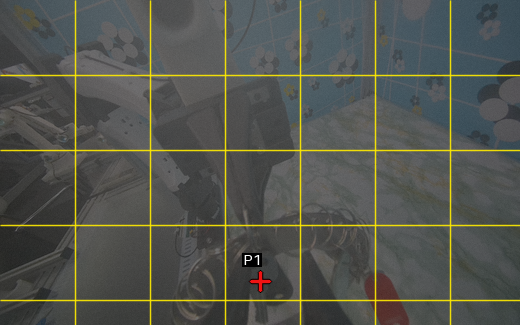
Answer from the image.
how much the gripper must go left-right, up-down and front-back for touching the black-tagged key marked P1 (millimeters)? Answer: 7 millimetres left, 11 millimetres down and 3 millimetres back
